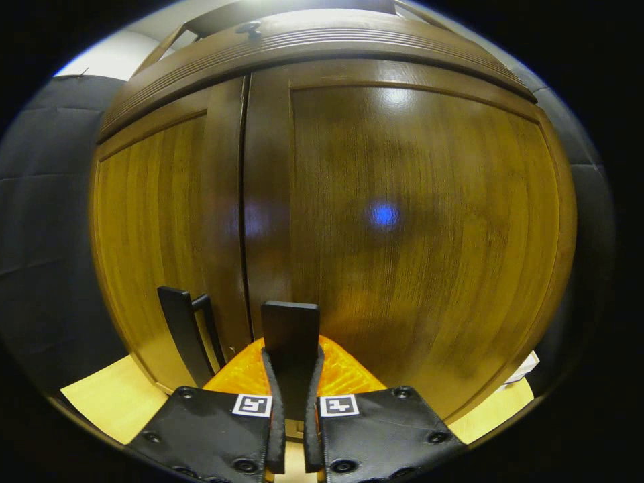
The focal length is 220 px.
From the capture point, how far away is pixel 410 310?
0.123 meters

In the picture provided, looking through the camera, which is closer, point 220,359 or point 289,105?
point 289,105

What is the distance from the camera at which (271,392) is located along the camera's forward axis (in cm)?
6.8

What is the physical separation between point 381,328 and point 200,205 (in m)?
0.157

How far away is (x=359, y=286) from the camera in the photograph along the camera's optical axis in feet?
0.412

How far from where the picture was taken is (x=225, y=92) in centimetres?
11.2

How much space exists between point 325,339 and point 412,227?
9.7cm

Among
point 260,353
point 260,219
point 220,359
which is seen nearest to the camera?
point 260,353

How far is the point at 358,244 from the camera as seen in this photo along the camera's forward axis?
121 mm

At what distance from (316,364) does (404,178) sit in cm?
12.3

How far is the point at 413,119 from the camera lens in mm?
102

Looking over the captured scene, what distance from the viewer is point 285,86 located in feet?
0.352

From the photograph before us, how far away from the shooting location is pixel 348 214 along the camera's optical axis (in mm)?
119

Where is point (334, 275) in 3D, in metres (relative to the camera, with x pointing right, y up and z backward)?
(0.008, -0.023, -0.126)

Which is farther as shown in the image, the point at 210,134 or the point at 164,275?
the point at 164,275

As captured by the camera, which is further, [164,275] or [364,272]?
[164,275]

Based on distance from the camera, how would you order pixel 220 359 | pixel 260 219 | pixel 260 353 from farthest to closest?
pixel 220 359 > pixel 260 219 > pixel 260 353

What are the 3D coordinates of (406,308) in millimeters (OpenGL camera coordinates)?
(55, -48, -123)

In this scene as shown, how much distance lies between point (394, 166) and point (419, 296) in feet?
0.288

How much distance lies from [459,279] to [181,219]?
0.201 metres

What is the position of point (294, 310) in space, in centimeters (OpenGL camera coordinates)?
(-1.4, -4.0, -10.4)

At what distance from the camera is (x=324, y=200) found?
119 millimetres

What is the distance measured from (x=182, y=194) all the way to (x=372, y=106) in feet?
0.493
